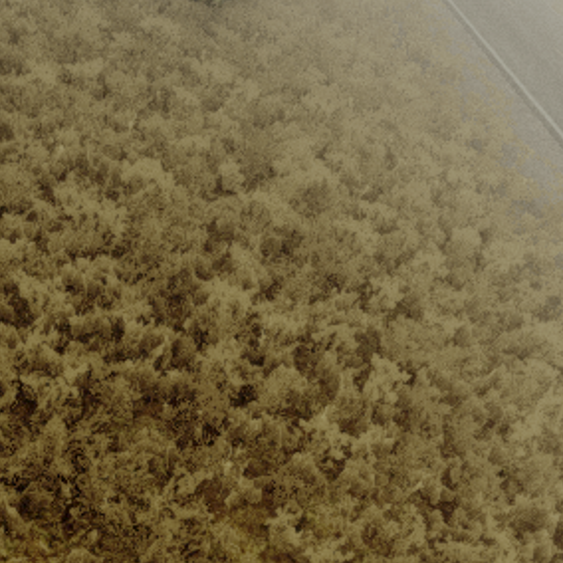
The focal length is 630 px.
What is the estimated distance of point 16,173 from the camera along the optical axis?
7.53m

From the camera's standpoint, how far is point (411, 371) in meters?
7.72

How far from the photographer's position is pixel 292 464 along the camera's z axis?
611cm

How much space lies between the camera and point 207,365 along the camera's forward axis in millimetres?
6574

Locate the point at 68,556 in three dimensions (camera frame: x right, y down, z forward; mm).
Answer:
(-1510, 2015, 5085)

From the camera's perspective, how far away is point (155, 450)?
597 centimetres

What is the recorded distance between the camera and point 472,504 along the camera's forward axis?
625 cm

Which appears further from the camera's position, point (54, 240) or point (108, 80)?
point (108, 80)

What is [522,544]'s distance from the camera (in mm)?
6282

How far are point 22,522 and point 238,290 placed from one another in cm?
313

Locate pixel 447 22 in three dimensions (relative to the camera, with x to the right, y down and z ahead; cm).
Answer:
(516, -802, 1880)

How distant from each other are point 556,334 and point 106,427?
5721 mm

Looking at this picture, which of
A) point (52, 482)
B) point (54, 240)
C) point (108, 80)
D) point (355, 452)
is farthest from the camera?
point (108, 80)

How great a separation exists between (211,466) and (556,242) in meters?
7.89

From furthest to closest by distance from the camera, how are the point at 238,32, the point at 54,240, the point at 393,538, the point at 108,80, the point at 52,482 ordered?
the point at 238,32, the point at 108,80, the point at 54,240, the point at 393,538, the point at 52,482

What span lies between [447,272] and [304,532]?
13.9ft

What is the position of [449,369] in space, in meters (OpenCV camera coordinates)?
(2.03, 1.05, 7.38)

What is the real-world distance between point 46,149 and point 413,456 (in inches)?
234

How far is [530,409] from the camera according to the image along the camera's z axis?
734 centimetres

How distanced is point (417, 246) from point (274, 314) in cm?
328

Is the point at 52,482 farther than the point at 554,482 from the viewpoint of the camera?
No

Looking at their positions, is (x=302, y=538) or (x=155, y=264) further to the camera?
(x=155, y=264)

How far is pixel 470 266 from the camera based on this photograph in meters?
8.66
